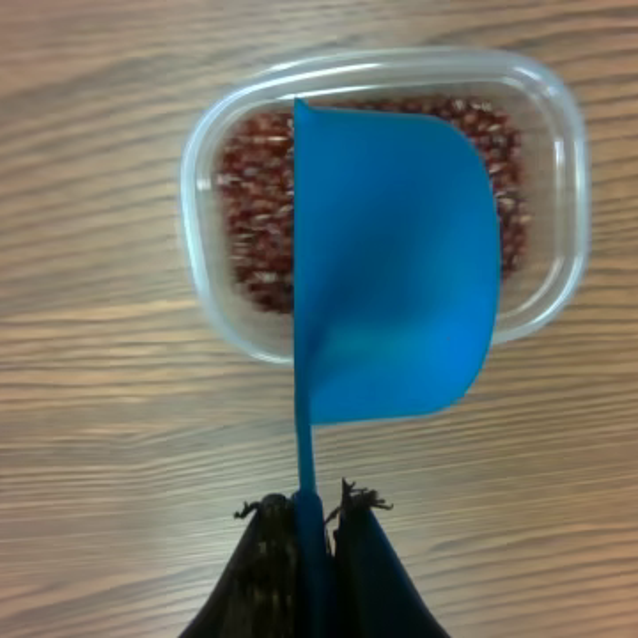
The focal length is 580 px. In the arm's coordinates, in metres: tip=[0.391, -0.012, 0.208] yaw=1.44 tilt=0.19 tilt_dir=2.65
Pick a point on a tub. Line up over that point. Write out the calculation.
Tub: at (569, 160)
Going straight down, the gripper lands at: (306, 280)
Error right in the picture ≈ 0.102 m
Error up in the picture ≈ 0.061 m
Picture right, in the arm's axes = (cos(yaw), sin(yaw)) = (cos(1.44), sin(1.44)) = (0.130, 0.991)
Picture up, in the arm's axes = (-sin(yaw), cos(yaw)) = (-0.991, 0.130)
Move = error right × picture right + error up × picture up = 0.102 × (0.130, 0.991) + 0.061 × (-0.991, 0.130) = (-0.047, 0.109) m
New position = tip + move = (0.391, -0.012) + (-0.047, 0.109) = (0.344, 0.097) m
Length of the move = √((-0.047)² + 0.109²) = 0.119 m
Lined up to begin with (within 0.02 m)? 0.119 ≥ 0.02, so no
